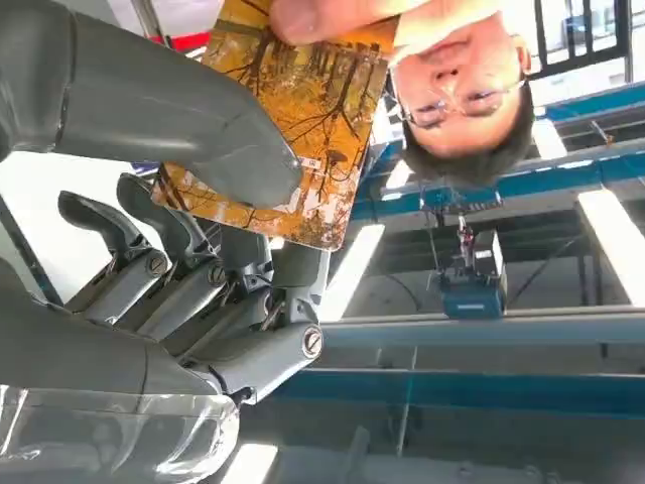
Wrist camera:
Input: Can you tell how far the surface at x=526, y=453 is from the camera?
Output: 176.4 cm
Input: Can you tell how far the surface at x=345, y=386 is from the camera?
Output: 226.7 cm
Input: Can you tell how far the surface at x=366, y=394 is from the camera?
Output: 224.0 cm
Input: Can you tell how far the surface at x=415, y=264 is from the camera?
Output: 334.9 cm
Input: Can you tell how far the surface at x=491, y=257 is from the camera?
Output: 195.7 cm
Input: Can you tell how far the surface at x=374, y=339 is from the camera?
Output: 243.4 cm
